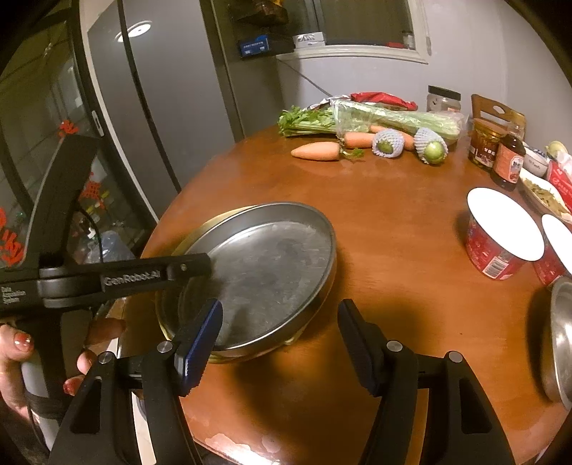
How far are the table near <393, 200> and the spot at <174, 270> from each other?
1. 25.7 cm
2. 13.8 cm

1.

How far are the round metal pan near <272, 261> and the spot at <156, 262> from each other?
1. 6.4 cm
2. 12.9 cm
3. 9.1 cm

3.

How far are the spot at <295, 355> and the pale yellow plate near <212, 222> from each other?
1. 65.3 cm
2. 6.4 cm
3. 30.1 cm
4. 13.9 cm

4.

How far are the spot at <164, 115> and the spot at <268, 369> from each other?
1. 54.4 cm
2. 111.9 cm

2.

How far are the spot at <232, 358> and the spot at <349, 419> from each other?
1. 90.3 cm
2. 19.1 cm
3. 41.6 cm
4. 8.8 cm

4.

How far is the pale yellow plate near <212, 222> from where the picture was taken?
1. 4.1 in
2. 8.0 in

2.

